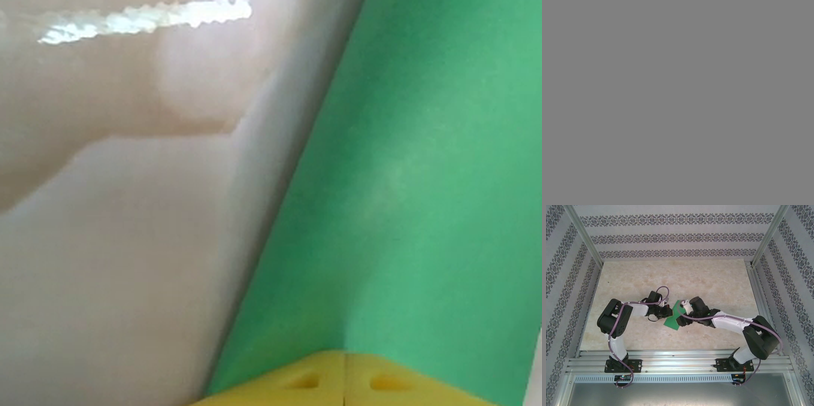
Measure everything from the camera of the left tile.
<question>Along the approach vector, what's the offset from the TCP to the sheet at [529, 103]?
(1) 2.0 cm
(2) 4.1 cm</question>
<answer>(2) 4.1 cm</answer>
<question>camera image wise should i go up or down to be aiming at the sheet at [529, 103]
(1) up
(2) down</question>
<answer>(1) up</answer>
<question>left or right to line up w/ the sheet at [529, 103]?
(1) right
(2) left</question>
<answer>(1) right</answer>
